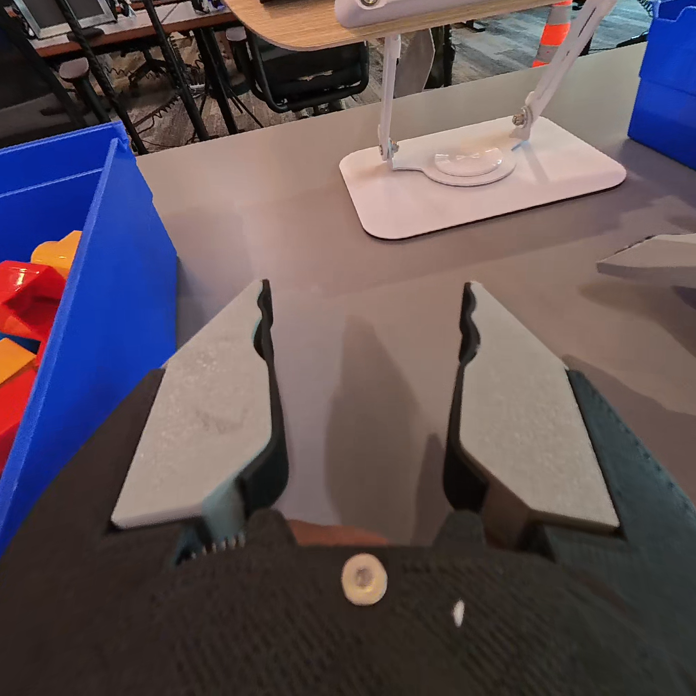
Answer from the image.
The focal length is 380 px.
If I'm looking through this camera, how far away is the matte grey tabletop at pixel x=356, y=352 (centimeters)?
approx. 22.9 centimeters
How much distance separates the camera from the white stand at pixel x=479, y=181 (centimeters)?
approx. 30.8 centimeters
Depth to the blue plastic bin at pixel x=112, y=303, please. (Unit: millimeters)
approx. 168 millimeters
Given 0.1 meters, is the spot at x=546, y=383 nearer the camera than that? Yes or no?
yes
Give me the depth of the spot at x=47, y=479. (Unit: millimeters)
approx. 104 millimeters
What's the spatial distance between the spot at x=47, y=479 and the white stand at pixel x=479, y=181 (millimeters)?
approx. 329 millimeters
